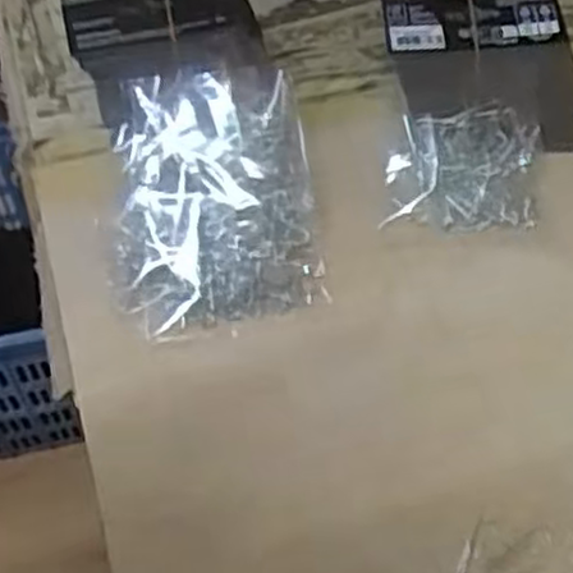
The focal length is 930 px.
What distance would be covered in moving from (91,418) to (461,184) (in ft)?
0.771

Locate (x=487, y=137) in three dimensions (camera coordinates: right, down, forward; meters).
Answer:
(0.113, -0.084, 0.523)

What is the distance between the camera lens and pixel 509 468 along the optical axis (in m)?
0.412

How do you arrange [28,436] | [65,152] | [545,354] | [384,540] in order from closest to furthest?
[384,540], [545,354], [65,152], [28,436]

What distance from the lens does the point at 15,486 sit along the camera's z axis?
1.197m

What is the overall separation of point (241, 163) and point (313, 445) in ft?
0.534

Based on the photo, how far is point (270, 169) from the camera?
1.665 feet

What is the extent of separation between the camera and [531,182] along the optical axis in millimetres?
513

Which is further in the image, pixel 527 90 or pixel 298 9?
pixel 298 9

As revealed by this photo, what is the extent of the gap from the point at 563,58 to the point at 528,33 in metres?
0.023

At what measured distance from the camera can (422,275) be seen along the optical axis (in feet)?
1.616

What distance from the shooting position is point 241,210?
19.29 inches

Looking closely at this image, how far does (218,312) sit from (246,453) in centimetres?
8.3

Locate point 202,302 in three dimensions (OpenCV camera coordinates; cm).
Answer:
(-4.3, 0.8, 47.4)

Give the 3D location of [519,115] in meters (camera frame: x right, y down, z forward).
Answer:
(0.129, -0.095, 0.515)

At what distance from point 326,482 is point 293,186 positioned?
17.2 centimetres

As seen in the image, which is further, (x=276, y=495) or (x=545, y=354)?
(x=545, y=354)

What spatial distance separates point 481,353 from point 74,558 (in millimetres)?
809

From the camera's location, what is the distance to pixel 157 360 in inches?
18.11

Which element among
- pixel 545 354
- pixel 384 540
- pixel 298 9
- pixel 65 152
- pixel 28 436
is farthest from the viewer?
pixel 28 436

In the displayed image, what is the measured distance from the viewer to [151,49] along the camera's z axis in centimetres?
53.0

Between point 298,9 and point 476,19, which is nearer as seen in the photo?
point 476,19

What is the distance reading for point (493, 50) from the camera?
51.2 centimetres
